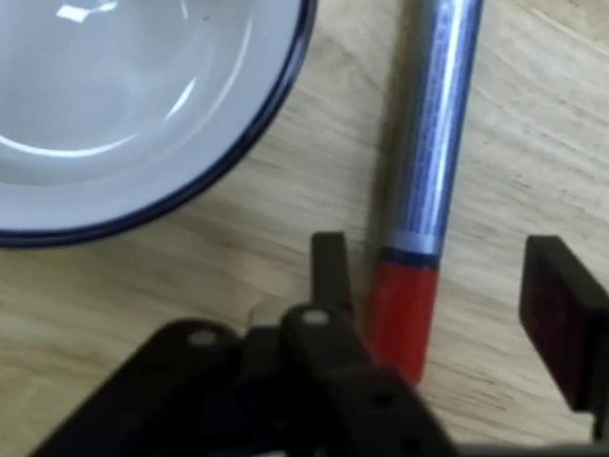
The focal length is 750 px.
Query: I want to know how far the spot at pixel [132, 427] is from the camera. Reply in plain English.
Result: The z-distance from the camera to the spot at pixel [132, 427] is 98 mm.
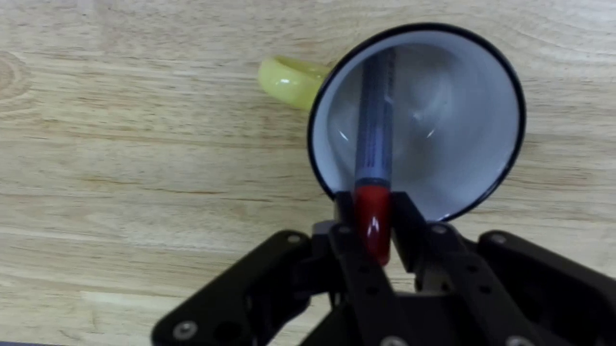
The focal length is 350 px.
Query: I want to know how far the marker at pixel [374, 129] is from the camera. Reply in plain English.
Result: The z-distance from the camera to the marker at pixel [374, 129] is 174 mm.
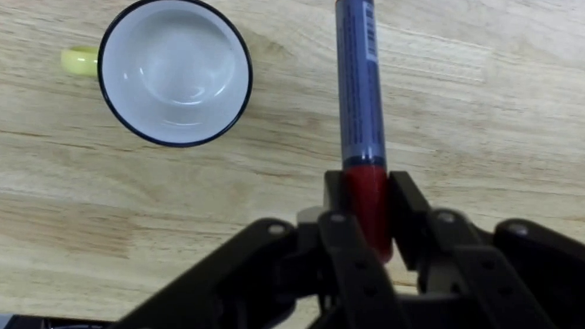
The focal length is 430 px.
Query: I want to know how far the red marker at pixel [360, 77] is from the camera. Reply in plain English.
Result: The z-distance from the camera to the red marker at pixel [360, 77] is 180 mm.
